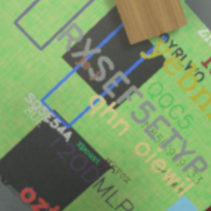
the spot at (210, 205)/the spot at (144, 25) closer to camera: The spot at (144, 25).
farther from viewpoint the spot at (163, 150) vs the cube at (148, 4): The spot at (163, 150).
the spot at (93, 132) depth: 42.1 centimetres.
distance from the cube at (148, 4) to the spot at (144, 25): 1.5 centimetres.
distance the spot at (163, 150) to the spot at (93, 132): 6.1 centimetres.
